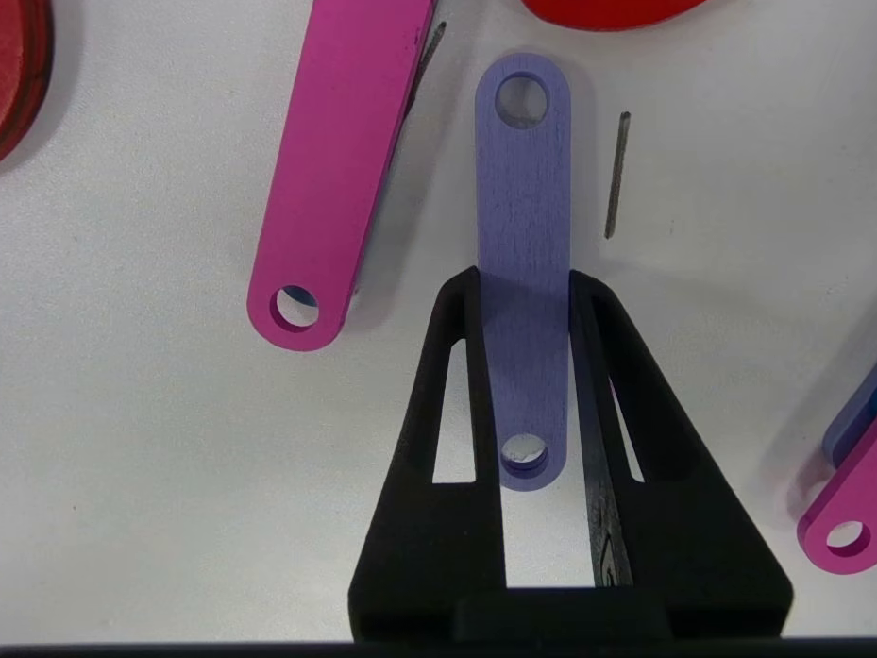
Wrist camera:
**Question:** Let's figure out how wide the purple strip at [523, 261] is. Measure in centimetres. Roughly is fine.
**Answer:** 2

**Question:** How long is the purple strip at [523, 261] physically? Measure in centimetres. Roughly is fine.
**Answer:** 9

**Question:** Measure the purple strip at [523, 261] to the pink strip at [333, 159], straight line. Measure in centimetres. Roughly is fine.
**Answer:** 4

